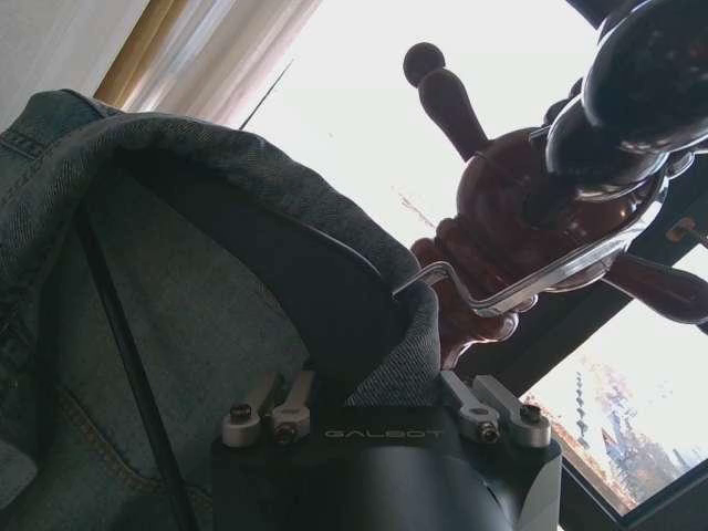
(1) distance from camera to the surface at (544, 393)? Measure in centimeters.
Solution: The depth is 111.6 cm.
